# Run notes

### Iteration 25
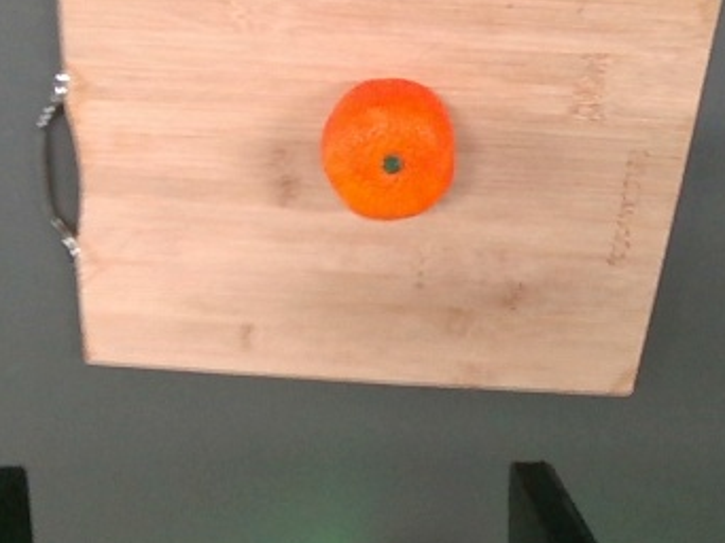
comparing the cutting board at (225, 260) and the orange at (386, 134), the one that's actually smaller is the orange.
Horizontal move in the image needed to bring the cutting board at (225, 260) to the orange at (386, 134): right.

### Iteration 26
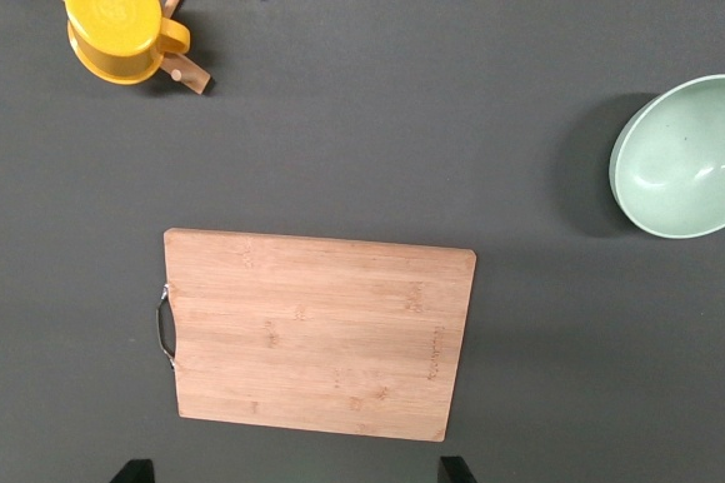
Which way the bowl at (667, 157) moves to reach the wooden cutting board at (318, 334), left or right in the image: left.
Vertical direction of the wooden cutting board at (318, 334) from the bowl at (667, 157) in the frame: down

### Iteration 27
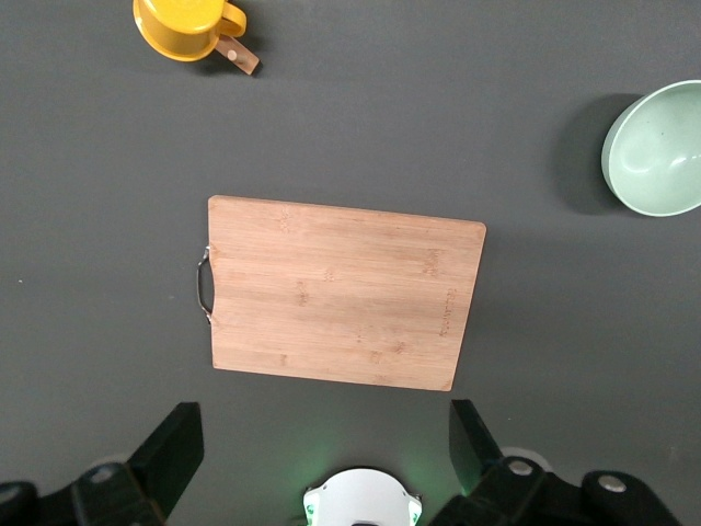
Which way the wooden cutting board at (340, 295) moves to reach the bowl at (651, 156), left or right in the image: right.
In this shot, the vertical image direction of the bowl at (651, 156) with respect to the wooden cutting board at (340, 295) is up.
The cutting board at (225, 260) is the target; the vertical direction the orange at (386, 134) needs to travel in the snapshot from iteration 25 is down.
